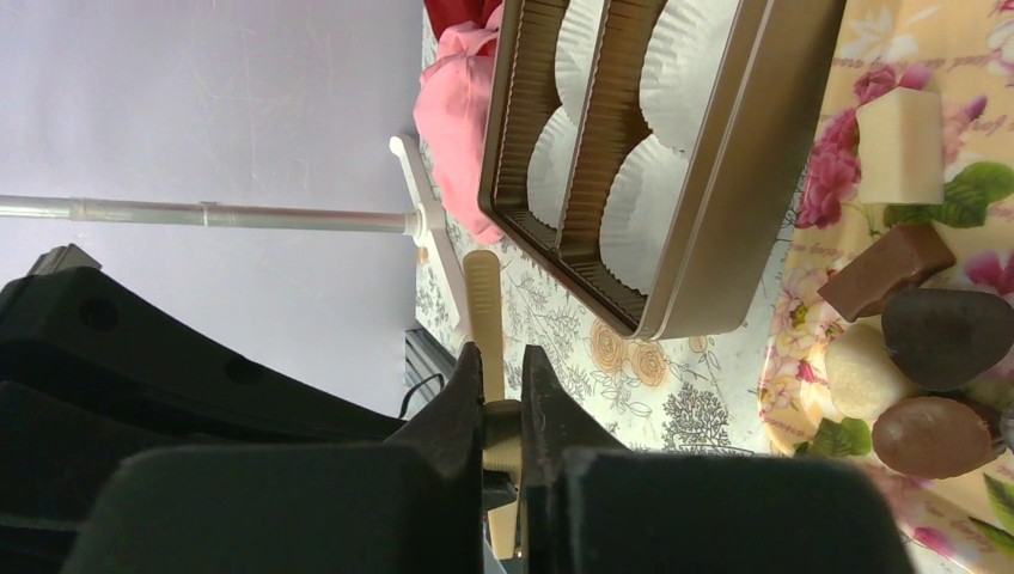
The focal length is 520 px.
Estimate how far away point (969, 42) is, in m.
0.159
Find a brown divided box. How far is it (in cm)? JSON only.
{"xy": [747, 158], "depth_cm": 19.8}
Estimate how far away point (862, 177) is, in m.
0.172
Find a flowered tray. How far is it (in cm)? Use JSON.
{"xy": [920, 44], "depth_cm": 17.2}
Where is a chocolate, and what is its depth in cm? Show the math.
Position in the image: (910, 256)
Edges: (868, 247), (897, 291)
Apparent span = √((897 - 868)² + (291 - 247)²) = 53 px
Real span ≈ 1.7 cm
Distance = focal length × real span / apparent span = 520 × 1.7 / 53 = 16.7 cm
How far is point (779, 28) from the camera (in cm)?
17.6
